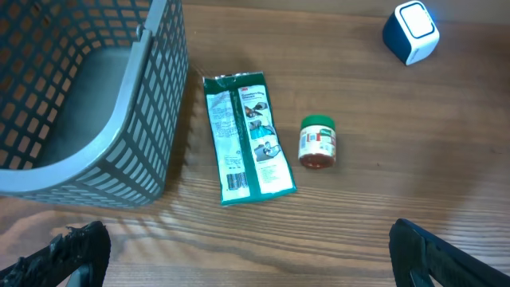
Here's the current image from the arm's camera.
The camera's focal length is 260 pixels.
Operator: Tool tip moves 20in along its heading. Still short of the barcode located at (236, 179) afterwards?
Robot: no
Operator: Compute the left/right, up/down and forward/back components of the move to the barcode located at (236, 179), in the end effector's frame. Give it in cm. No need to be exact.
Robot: left: 4cm, then down: 19cm, then forward: 32cm
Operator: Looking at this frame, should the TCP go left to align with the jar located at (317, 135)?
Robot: no
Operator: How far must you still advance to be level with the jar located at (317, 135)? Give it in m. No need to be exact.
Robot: around 0.35m
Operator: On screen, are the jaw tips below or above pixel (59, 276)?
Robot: above
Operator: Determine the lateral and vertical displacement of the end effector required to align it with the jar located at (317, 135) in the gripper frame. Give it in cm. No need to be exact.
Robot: right: 11cm, then down: 12cm
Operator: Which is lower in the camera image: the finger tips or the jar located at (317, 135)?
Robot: the finger tips
